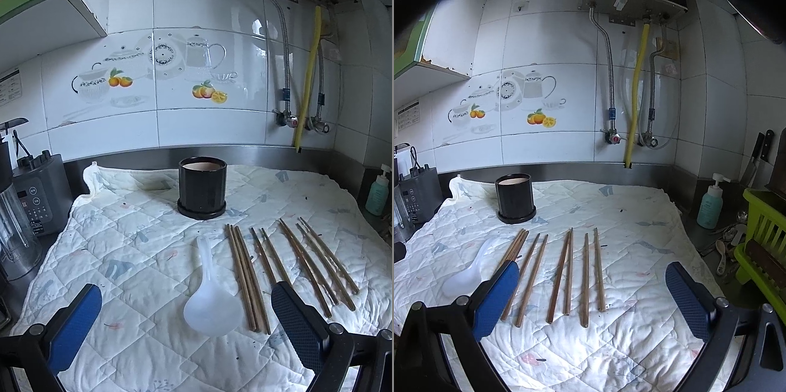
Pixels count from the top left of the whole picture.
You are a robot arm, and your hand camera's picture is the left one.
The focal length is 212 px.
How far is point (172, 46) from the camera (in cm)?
41.9
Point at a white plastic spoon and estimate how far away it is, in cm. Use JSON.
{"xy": [211, 302], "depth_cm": 28.0}
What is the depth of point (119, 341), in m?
0.228
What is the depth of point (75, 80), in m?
0.423
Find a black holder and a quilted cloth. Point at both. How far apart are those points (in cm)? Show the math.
Black holder: pixel (201, 186), depth: about 42.8 cm
Quilted cloth: pixel (123, 259), depth: about 35.7 cm
Offset in the image plane: about 19.8 cm
Depth offset = 42.8 - 35.7 = 7.1 cm
Straight-line distance = sqrt(offset in the image plane^2 + depth offset^2) = sqrt(19.8^2 + 7.1^2) = 21.0 cm
